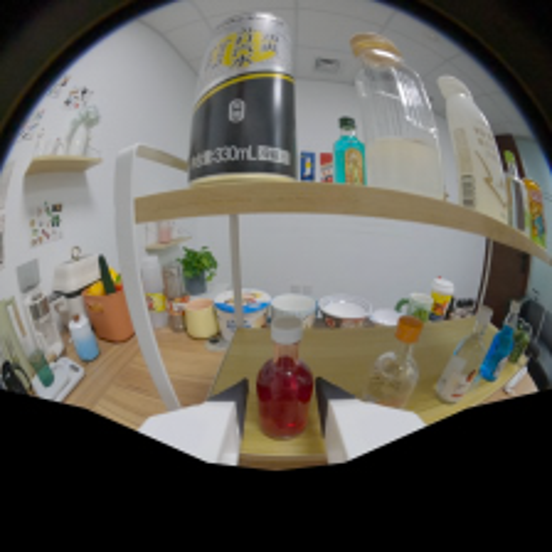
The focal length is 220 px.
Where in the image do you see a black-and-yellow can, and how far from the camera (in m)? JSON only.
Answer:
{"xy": [242, 97], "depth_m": 0.066}

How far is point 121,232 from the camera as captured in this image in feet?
0.226

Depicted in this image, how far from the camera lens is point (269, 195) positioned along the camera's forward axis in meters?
0.069

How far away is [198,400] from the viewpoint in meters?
0.337

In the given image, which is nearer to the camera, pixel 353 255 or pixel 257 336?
pixel 257 336

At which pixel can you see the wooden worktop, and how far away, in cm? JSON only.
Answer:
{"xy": [136, 375], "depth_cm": 37.0}

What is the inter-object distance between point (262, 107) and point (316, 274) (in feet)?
6.349

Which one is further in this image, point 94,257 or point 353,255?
point 353,255

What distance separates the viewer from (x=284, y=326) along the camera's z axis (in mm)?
101

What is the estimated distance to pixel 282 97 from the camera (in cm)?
7.3

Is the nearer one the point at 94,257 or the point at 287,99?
the point at 287,99

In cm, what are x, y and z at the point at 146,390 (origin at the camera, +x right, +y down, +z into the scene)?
(-26.5, 23.2, 33.5)

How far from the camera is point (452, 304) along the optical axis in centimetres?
55.2

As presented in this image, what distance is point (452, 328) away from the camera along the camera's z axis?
0.260 meters

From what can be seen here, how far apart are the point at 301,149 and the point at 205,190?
6.426 feet

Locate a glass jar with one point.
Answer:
(400, 117)

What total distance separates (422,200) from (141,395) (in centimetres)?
49.2

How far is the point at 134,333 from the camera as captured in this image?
534mm

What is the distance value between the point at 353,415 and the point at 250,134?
12.4cm

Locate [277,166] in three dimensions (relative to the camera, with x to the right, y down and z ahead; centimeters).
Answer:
(0.0, -4.6, 8.1)
